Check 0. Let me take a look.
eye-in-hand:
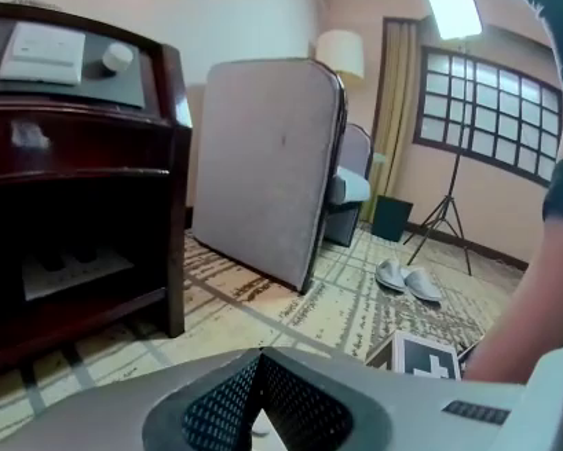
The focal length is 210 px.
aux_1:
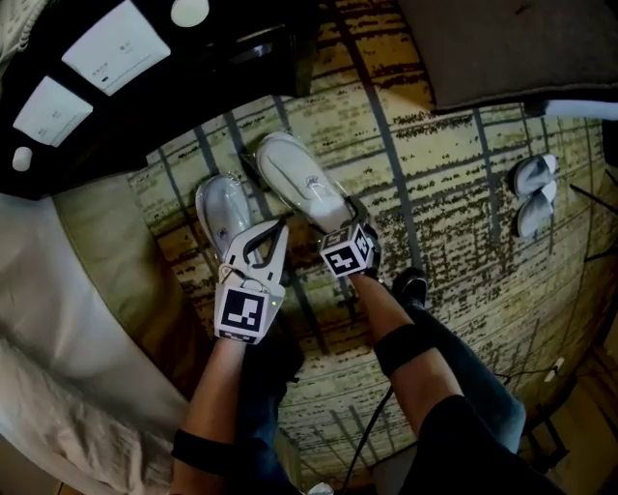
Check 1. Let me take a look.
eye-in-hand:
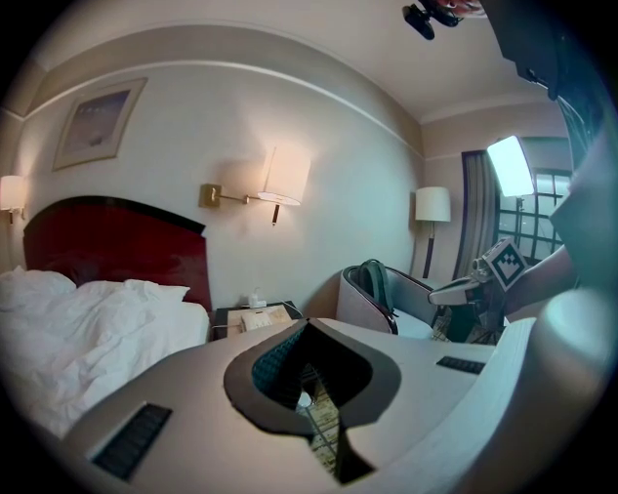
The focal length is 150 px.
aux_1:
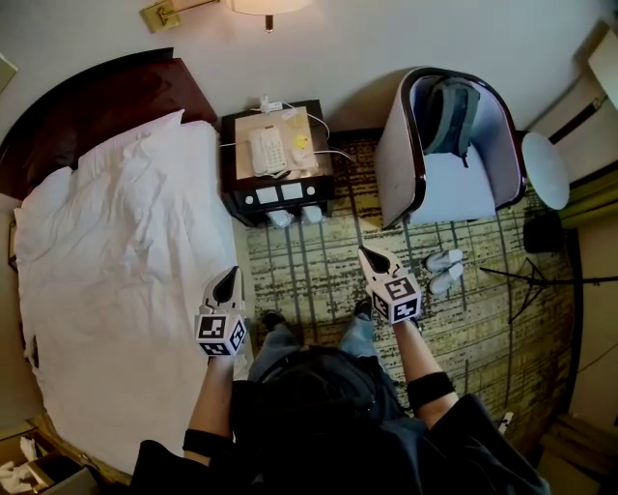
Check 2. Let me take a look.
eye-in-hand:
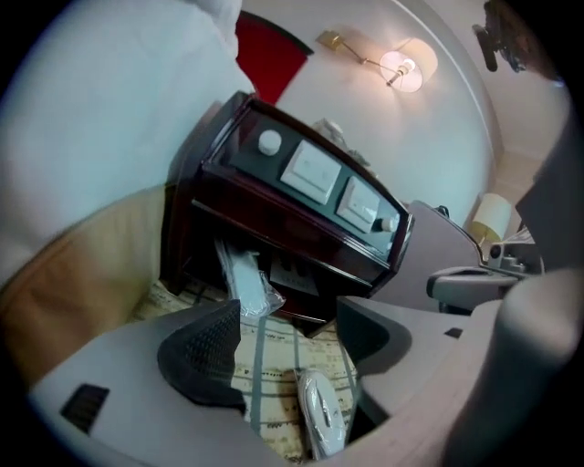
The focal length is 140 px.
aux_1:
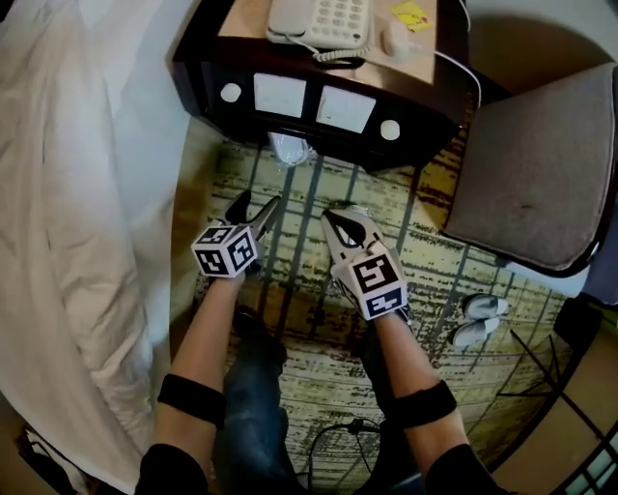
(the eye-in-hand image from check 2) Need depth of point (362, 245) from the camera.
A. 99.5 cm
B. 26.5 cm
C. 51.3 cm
B
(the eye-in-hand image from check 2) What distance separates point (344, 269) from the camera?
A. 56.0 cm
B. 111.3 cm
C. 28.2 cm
C
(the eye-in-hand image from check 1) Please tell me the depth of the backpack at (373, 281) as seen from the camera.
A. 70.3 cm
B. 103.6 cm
B
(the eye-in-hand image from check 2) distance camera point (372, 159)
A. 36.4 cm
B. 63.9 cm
B
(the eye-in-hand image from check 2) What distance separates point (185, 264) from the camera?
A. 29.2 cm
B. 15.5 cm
A
